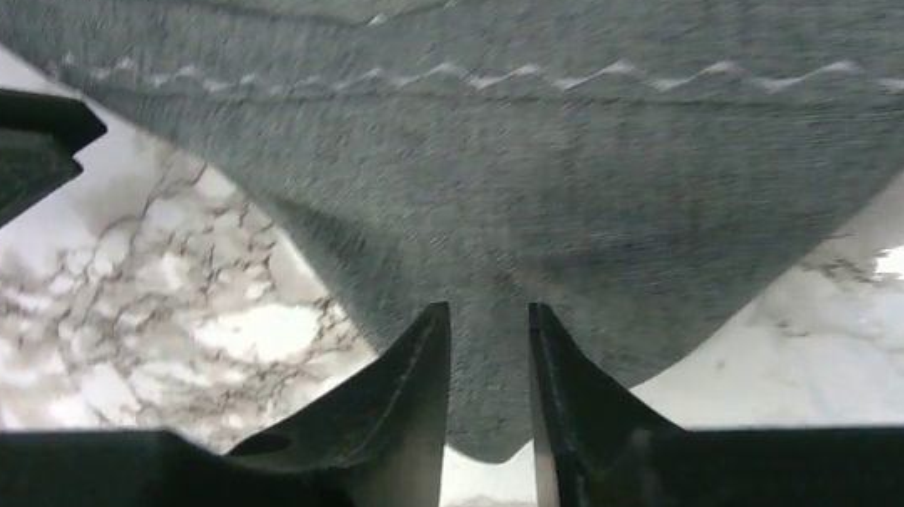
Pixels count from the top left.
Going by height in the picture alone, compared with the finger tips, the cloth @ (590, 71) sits higher.
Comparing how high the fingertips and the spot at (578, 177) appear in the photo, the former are lower.
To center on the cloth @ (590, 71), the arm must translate right.
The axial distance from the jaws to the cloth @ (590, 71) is 2 inches.
